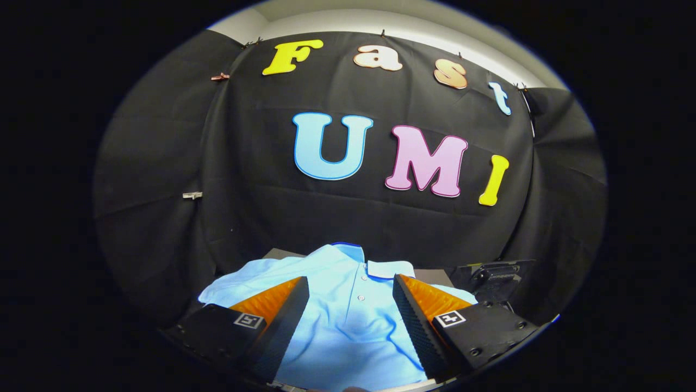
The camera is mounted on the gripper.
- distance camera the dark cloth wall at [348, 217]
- 30 inches
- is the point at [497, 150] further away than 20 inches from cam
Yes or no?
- Yes
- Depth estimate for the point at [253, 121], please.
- 26 inches
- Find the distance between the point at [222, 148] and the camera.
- 27 inches
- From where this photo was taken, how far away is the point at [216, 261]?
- 28 inches
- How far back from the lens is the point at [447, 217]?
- 30 inches
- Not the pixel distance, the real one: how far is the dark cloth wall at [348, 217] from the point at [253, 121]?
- 28 inches
